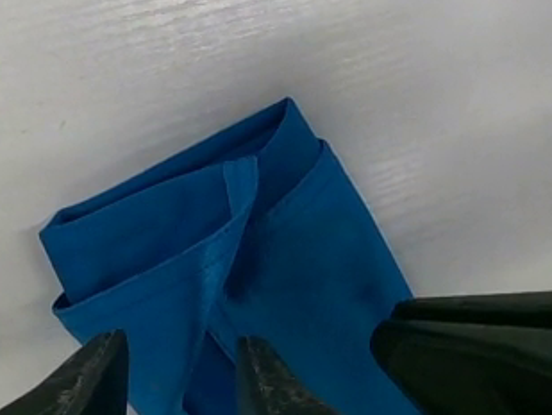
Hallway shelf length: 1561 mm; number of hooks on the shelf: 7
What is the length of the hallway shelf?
1561 mm
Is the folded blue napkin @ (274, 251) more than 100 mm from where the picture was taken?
yes
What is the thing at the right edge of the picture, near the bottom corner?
It is a dark, smooth object that looks like part of the gripper.
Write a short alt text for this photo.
Folded cloth on a pale, shiny surface
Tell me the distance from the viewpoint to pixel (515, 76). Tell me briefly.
It's 228 mm away.
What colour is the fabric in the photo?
The fabric is blue.
